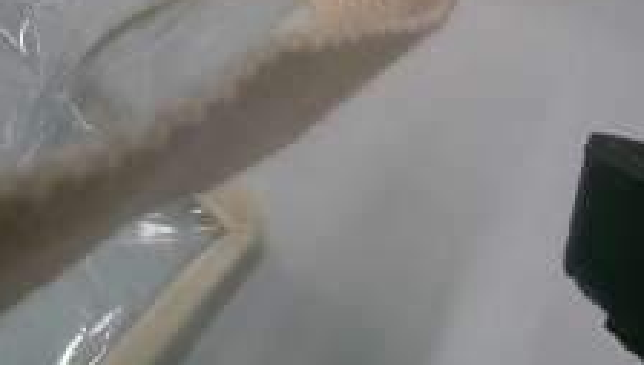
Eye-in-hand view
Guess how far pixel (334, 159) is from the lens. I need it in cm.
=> 20.5 cm
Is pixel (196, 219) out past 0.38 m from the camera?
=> no
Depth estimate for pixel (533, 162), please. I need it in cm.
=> 22.4 cm
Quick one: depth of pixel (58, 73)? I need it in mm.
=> 202 mm
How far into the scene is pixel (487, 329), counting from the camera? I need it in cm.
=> 18.1 cm
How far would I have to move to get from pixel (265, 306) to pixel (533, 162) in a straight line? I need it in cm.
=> 10.8 cm
